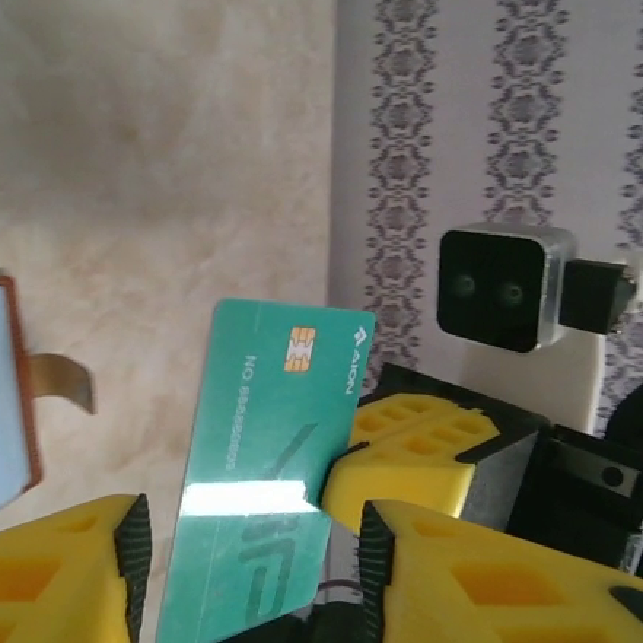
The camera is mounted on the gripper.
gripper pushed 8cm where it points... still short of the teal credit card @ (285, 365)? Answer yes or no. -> No.
